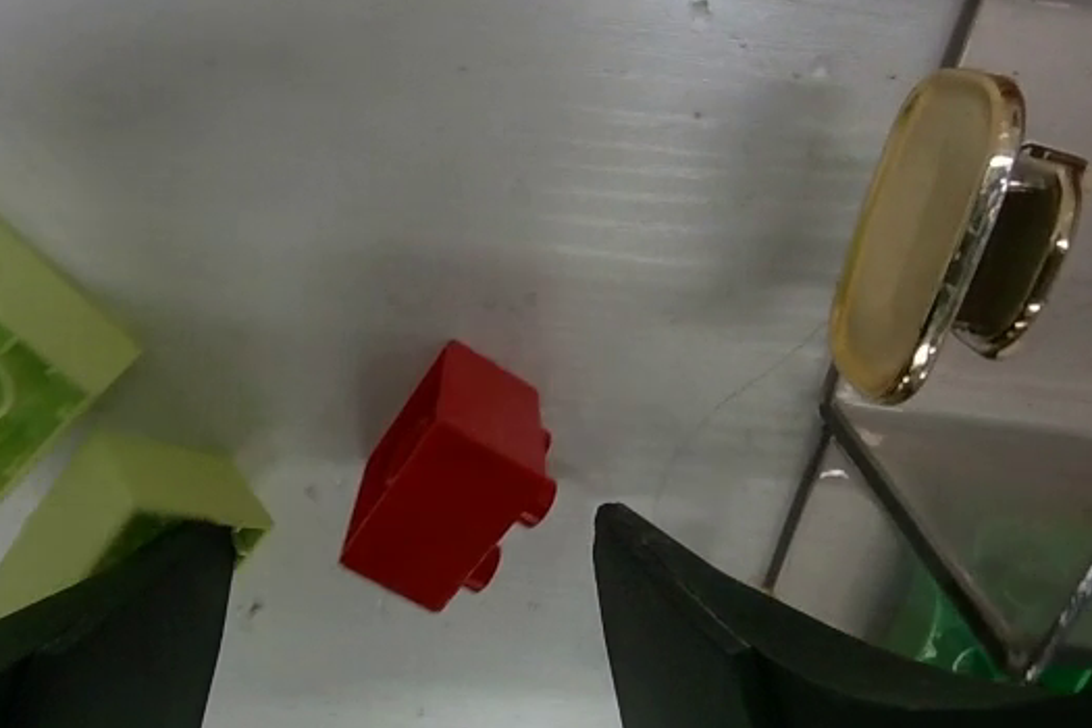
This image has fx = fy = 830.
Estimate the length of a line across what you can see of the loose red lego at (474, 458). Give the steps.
Actual size ≈ 4.2 cm
Endpoints: (388, 589), (525, 383)
Apparent size = √((525 − 388)² + (589 − 383)²) = 247 px
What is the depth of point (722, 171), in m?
0.129
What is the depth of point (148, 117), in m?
0.131
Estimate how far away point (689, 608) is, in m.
0.094
